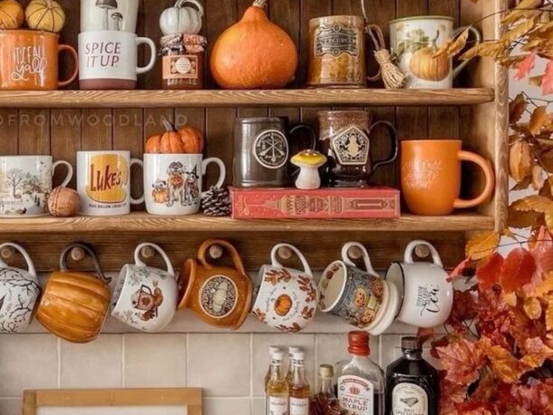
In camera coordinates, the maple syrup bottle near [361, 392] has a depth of 1.7 m.
